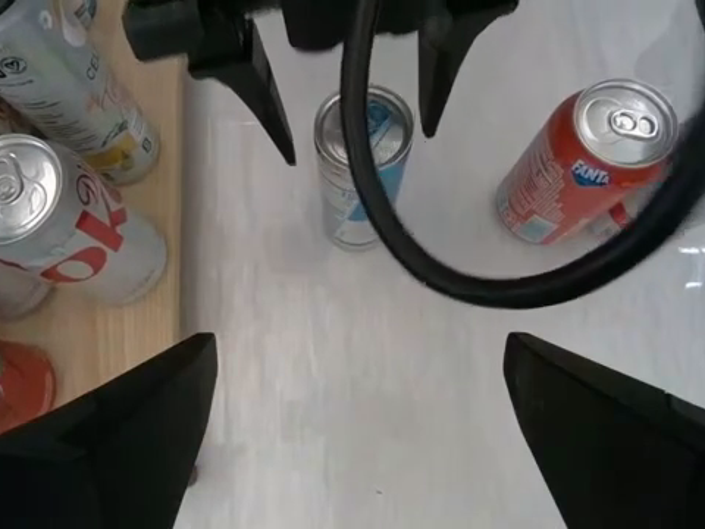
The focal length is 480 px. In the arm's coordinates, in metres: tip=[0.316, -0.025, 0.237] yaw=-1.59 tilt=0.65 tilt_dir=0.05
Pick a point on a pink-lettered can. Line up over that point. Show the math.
Pink-lettered can: pixel (38, 212)
Going straight down, the gripper lands at: (347, 395)
Offset right in the image ≈ -0.136 m
Offset up in the image ≈ 0.071 m
Image right, in the arm's axes = (cos(yaw), sin(yaw)) = (cos(-1.59), sin(-1.59)) = (-0.019, -1.000)
Image up, in the arm's axes = (-sin(yaw), cos(yaw)) = (1.000, -0.019)
Move = offset right × image right + offset up × image up = -0.136 × (-0.019, -1.000) + 0.071 × (1.000, -0.019) = (0.074, 0.135) m
Goal = tip + move = (0.316, -0.025) + (0.074, 0.135) = (0.390, 0.110) m
Distance to move = √(0.074² + 0.135²) = 0.154 m
Lined up already (within 0.02 m)? 0.154 ≥ 0.02, so no
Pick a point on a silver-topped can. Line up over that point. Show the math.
Silver-topped can: pixel (348, 229)
Going straight down, the gripper lands at: (347, 395)
Offset right in the image ≈ 0.003 m
Offset up in the image ≈ 0.110 m
Image right, in the arm's axes = (cos(yaw), sin(yaw)) = (cos(-1.59), sin(-1.59)) = (-0.019, -1.000)
Image up, in the arm's axes = (-sin(yaw), cos(yaw)) = (1.000, -0.019)
Move = offset right × image right + offset up × image up = 0.003 × (-0.019, -1.000) + 0.110 × (1.000, -0.019) = (0.110, -0.005) m
Goal = tip + move = (0.316, -0.025) + (0.110, -0.005) = (0.426, -0.030) m
Distance to move = √(0.110² + (-0.005)²) = 0.110 m
Lined up already (within 0.02 m)? 0.110 ≥ 0.02, so no
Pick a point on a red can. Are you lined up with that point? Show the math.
Red can: pixel (599, 147)
Going straight down, the gripper lands at: (347, 395)
Offset right in the image ≈ 0.136 m
Offset up in the image ≈ 0.121 m
Image right, in the arm's axes = (cos(yaw), sin(yaw)) = (cos(-1.59), sin(-1.59)) = (-0.019, -1.000)
Image up, in the arm's axes = (-sin(yaw), cos(yaw)) = (1.000, -0.019)
Move = offset right × image right + offset up × image up = 0.136 × (-0.019, -1.000) + 0.121 × (1.000, -0.019) = (0.118, -0.138) m
Goal = tip + move = (0.316, -0.025) + (0.118, -0.138) = (0.434, -0.163) m
Distance to move = √(0.118² + (-0.138)²) = 0.182 m
Lined up (within 0.02 m)? 0.182 ≥ 0.02, so no
